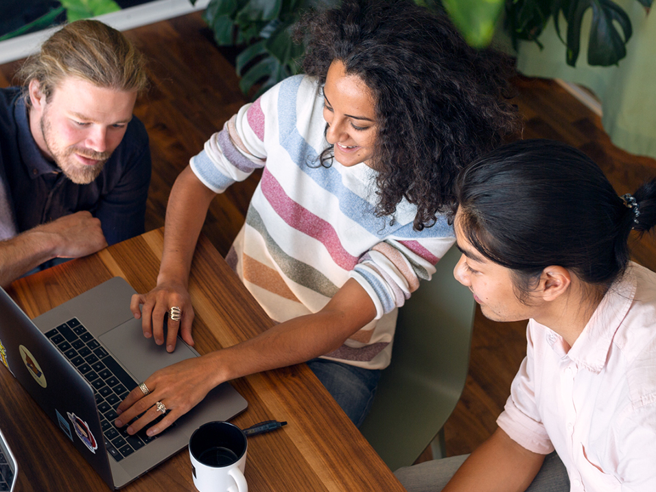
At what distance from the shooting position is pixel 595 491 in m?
1.18

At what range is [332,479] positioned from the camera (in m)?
1.12

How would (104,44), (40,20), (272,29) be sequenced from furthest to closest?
(40,20) > (272,29) > (104,44)

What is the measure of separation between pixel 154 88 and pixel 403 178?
2147mm

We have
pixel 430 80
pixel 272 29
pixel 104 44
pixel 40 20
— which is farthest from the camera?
pixel 40 20

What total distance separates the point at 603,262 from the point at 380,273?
443 mm

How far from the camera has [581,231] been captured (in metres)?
1.05

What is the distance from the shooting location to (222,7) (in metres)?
2.59

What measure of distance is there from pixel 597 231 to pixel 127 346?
0.77 m

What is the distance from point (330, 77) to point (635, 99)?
1988mm

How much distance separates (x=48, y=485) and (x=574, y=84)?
2.93 meters

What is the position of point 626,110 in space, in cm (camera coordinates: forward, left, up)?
(301, -116, 53)

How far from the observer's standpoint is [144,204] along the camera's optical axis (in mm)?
1914

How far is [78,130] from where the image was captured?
5.27 ft

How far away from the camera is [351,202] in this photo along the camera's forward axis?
151 cm

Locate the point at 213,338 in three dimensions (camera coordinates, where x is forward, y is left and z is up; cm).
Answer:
(133, 20, -16)

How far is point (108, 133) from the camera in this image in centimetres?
164

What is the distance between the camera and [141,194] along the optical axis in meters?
1.89

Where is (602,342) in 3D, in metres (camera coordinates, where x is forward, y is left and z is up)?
(1.11, -0.39, -0.14)

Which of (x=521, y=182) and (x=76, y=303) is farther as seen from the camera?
(x=76, y=303)

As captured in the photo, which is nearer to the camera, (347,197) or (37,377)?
(37,377)

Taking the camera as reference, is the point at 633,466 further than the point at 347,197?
No

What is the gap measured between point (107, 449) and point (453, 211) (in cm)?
70
